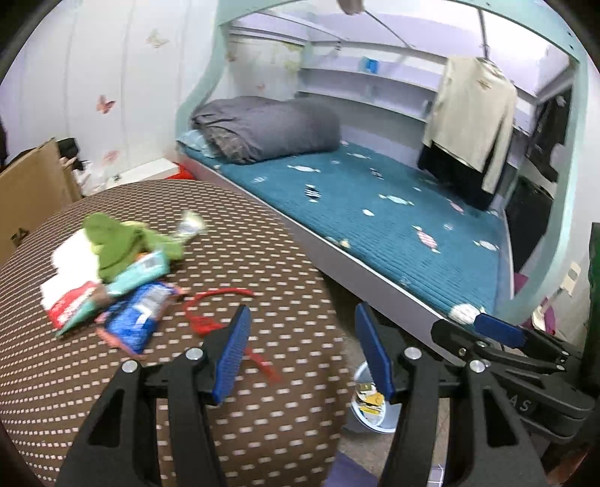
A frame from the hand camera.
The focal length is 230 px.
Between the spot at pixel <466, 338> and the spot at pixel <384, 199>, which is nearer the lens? The spot at pixel <466, 338>
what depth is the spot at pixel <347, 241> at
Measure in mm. 730 millimetres
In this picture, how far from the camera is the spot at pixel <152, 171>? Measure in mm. 1109 millimetres
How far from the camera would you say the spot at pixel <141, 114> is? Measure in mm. 1010 millimetres
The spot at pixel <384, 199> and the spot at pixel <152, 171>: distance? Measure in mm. 1300 millimetres
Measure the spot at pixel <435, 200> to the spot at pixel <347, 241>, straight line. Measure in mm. 737 millimetres
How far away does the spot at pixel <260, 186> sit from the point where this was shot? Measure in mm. 963 millimetres
